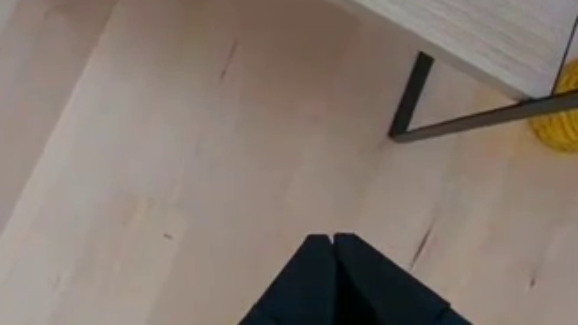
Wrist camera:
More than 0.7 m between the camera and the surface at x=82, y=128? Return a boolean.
False
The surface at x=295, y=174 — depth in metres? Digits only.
0.361
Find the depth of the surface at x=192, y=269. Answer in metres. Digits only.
0.341
